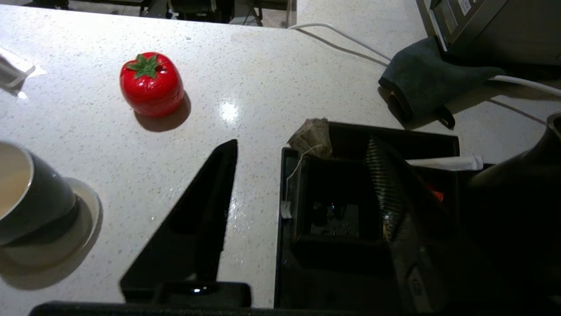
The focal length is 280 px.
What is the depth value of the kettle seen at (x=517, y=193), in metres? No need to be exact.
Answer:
0.24 metres
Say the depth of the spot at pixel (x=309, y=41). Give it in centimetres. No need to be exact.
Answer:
47 centimetres
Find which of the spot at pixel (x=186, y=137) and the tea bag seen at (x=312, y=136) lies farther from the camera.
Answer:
The spot at pixel (x=186, y=137)
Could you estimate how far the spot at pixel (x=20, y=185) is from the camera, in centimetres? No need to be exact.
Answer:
26 centimetres
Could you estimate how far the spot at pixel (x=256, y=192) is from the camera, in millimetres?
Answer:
346 millimetres
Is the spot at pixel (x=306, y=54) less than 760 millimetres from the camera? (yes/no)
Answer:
Yes
